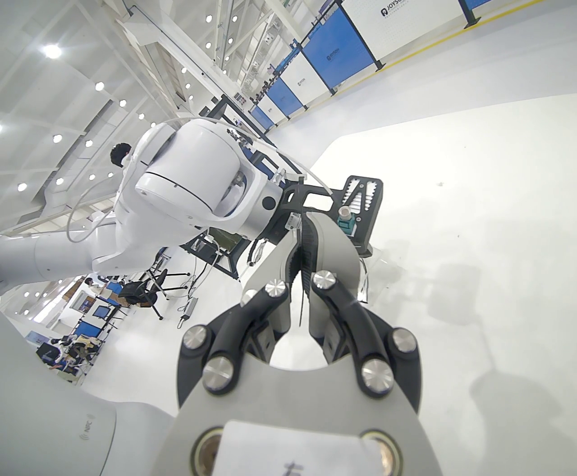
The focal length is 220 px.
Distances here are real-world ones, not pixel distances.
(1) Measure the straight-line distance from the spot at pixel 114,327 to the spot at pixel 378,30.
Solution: Approx. 24.4 ft
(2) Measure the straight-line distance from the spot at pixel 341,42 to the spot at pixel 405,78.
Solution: Approx. 5.4 ft
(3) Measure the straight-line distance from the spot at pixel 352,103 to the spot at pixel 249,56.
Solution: Approx. 11.8 ft
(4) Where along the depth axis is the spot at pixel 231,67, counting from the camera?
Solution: Approx. 17.9 ft
